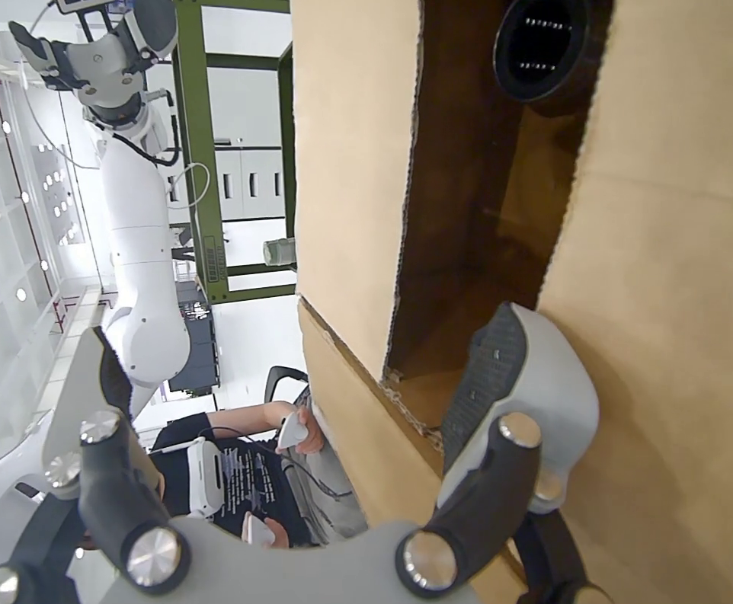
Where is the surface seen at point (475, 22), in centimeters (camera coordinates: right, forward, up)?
(6.9, 23.7, 17.8)

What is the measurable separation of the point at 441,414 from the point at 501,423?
0.320 ft

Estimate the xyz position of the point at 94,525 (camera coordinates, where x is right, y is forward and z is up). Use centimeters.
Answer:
(-4.9, 5.6, -4.0)

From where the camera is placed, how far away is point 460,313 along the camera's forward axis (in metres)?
0.26

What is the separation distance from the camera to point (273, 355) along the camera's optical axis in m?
3.57

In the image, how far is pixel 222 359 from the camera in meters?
5.56

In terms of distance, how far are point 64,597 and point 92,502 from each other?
19 mm

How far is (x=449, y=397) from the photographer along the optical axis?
7.10 inches

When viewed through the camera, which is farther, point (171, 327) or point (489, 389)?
point (171, 327)

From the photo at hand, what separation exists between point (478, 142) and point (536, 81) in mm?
107

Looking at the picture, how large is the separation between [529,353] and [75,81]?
1.493ft

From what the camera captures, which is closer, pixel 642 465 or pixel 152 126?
pixel 642 465

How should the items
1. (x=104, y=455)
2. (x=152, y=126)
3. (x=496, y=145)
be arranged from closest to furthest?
(x=104, y=455) → (x=496, y=145) → (x=152, y=126)

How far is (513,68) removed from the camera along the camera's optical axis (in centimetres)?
18.2

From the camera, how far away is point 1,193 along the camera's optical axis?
4.84 metres

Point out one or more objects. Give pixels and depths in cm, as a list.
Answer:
- box (684, 225): 6.8 cm

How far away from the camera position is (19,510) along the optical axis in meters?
0.32

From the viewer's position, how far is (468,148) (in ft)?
0.93
